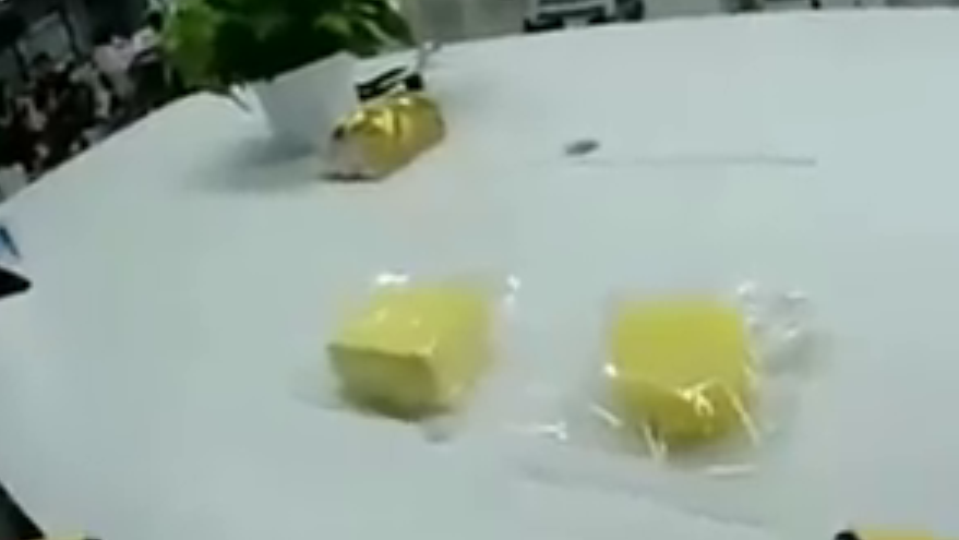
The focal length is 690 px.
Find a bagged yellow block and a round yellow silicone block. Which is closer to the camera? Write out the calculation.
Bagged yellow block: pixel (414, 345), depth ≈ 40.8 cm
Round yellow silicone block: pixel (675, 351), depth ≈ 33.9 cm
Compare the depths: 33.9 < 40.8
Closer: round yellow silicone block
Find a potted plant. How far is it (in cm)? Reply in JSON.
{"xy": [299, 8], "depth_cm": 88.5}
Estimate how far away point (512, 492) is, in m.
0.34
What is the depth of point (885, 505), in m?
0.25
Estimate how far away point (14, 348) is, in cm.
68.2
